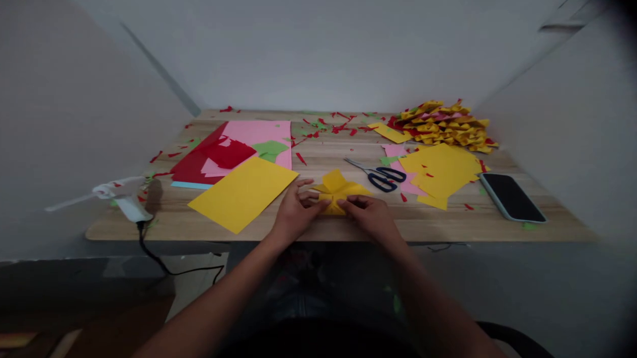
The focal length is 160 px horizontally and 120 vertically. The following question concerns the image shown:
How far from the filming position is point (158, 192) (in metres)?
0.364

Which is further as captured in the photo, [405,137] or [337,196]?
[405,137]

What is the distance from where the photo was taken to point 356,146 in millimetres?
481

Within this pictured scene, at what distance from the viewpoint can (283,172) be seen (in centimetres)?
38.8

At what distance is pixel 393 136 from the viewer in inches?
20.38

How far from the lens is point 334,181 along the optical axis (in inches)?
10.55

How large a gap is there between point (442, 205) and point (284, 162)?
39.9 cm

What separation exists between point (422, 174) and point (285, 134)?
42.0 cm

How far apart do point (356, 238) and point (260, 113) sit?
2.053ft

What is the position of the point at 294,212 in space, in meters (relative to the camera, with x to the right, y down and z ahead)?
(-0.037, 0.069, 0.248)

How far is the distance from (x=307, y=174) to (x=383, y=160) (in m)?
0.220

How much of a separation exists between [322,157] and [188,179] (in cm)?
34.3

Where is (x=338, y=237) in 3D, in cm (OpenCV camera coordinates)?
(4.0, 15.6, 31.8)

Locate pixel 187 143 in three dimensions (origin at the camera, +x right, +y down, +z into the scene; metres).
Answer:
(-0.392, -0.140, 0.470)

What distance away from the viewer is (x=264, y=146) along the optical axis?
1.483ft

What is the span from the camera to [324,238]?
317 millimetres

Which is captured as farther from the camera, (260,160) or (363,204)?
(260,160)

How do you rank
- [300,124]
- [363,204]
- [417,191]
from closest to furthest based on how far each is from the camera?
[363,204] < [417,191] < [300,124]

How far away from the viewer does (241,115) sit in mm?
572

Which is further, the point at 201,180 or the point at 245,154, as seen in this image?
the point at 245,154

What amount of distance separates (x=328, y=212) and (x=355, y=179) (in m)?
0.150

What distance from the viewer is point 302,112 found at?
59.9 cm

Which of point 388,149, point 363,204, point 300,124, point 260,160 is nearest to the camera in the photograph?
point 363,204
